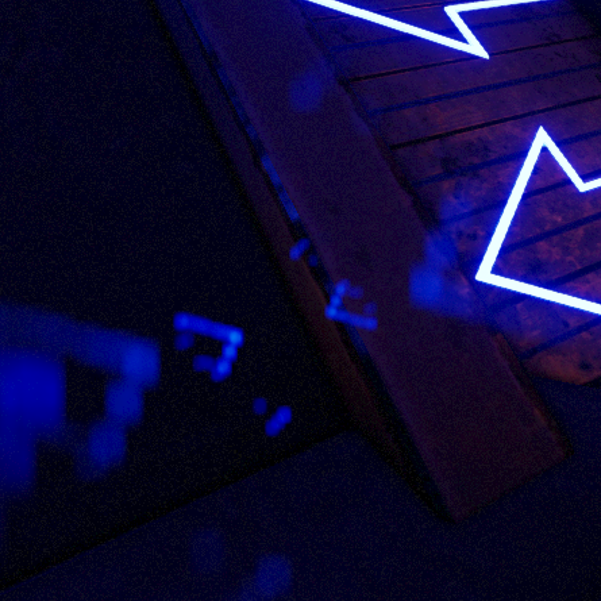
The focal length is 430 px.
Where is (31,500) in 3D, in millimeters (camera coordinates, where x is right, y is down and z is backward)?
(-665, 495, -1024)

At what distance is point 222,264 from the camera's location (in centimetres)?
140

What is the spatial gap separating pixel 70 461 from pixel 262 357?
1.89 ft

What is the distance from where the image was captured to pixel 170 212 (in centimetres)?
144

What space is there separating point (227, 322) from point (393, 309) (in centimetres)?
50

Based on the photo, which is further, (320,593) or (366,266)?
(366,266)

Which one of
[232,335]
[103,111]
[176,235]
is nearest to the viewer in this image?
[232,335]

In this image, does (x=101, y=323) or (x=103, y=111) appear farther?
(x=103, y=111)

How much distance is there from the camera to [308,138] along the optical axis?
1319 millimetres

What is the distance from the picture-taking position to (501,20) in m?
2.19

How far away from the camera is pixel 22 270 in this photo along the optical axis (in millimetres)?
1257

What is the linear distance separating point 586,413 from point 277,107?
1242mm

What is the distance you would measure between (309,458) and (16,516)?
0.73 m

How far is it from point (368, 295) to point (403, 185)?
1.30 feet

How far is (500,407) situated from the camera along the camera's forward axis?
42.5 inches

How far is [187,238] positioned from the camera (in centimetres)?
141

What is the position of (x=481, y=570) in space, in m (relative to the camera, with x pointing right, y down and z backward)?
(0.36, 0.54, -0.85)

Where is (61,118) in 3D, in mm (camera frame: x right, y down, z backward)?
(-828, -624, -1506)

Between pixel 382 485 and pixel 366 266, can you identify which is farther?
pixel 366 266

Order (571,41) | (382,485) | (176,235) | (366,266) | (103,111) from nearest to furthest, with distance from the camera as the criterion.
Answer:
(382,485), (366,266), (176,235), (103,111), (571,41)

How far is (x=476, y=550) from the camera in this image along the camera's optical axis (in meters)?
0.88

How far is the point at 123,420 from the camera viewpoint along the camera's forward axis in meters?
1.14

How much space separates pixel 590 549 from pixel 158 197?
4.85ft
